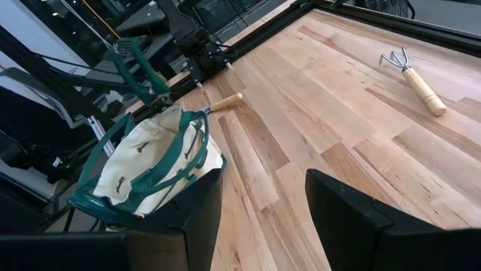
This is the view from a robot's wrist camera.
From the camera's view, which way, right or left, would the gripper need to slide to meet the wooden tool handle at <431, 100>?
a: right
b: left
a
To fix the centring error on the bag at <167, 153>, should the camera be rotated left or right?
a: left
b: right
a
